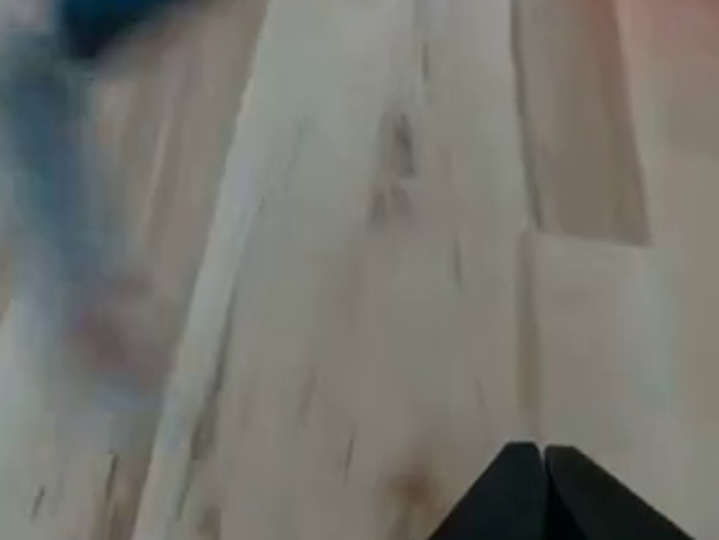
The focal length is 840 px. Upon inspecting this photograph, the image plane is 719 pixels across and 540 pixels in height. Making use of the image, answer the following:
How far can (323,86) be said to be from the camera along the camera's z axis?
29.5 cm

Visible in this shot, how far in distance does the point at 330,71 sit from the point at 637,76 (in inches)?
4.57

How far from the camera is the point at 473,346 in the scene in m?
0.230

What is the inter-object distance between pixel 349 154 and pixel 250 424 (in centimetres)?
10.2

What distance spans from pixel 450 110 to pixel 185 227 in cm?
10.1

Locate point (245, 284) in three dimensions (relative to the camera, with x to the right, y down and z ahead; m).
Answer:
(-0.030, 0.004, 0.239)

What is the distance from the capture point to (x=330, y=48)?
12.14 inches

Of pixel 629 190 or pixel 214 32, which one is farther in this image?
pixel 214 32

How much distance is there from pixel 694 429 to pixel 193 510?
132mm

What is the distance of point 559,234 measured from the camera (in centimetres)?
26.0

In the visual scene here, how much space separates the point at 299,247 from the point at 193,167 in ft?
0.144

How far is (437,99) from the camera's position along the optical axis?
0.297 metres

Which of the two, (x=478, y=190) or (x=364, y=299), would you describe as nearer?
(x=364, y=299)

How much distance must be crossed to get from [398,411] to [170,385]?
0.188 feet

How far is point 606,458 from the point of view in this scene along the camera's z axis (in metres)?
0.210

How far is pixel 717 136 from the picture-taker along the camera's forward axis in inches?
11.78

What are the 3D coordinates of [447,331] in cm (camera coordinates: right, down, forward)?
(2.5, 1.7, 23.3)

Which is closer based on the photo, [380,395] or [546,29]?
[380,395]

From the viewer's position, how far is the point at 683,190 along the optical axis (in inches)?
10.97

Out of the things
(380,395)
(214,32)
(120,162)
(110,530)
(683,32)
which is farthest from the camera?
(683,32)

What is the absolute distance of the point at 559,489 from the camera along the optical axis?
87 millimetres

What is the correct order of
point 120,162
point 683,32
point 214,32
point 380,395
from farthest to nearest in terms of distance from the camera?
point 683,32
point 214,32
point 120,162
point 380,395

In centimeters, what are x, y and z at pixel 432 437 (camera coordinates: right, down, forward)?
(1.9, 4.3, 21.1)
